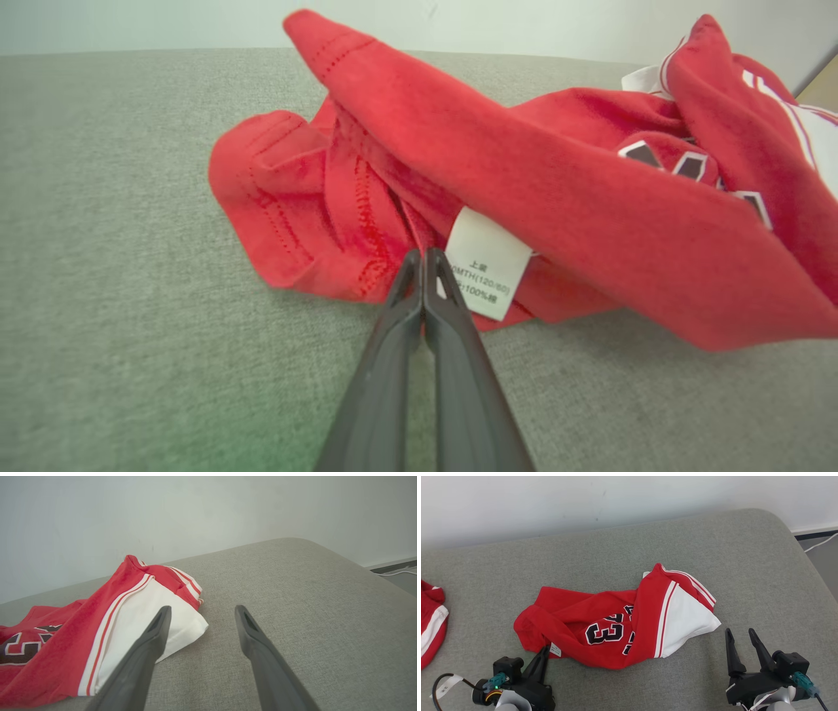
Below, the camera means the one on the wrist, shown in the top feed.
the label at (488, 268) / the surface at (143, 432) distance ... 10.0 centimetres
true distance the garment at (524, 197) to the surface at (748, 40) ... 105.1 centimetres
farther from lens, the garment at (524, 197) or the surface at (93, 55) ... The surface at (93, 55)
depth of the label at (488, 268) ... 9.8 centimetres
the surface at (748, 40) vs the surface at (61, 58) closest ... The surface at (61, 58)
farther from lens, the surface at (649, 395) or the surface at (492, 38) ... The surface at (492, 38)
